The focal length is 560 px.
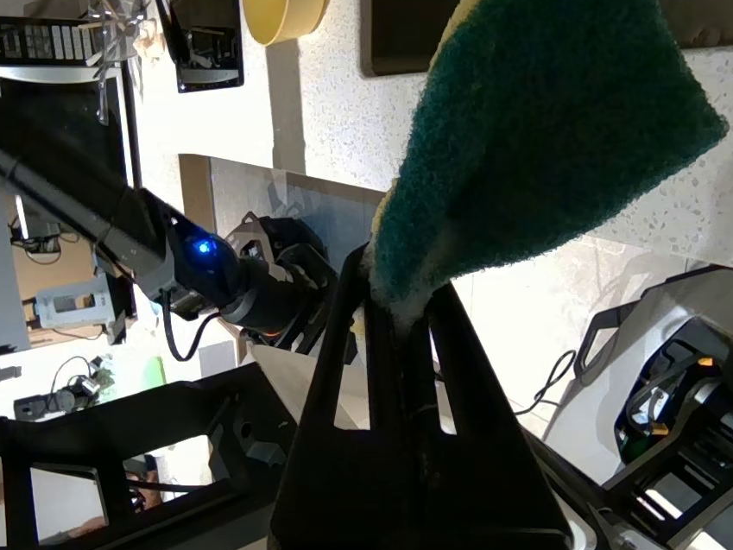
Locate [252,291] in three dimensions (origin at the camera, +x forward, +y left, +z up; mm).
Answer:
(636, 133, -18)

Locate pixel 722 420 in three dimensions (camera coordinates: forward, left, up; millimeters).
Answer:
(921, -577, -237)

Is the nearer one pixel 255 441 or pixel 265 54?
pixel 255 441

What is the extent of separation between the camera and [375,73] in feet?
1.731

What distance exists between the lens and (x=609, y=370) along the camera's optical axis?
1053 millimetres

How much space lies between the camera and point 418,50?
0.540 meters

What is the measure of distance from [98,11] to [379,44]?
92.8cm

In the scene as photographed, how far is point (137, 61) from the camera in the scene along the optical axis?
123.1cm

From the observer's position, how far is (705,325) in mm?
899

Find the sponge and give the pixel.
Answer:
(543, 122)

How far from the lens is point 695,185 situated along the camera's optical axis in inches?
11.50

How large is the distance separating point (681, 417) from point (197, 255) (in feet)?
2.790

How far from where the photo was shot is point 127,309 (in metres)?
2.151

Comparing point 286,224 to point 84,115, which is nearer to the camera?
point 84,115

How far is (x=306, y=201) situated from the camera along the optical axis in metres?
2.626

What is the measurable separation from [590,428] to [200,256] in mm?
864

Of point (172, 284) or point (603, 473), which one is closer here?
point (172, 284)

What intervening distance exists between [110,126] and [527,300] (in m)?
1.151
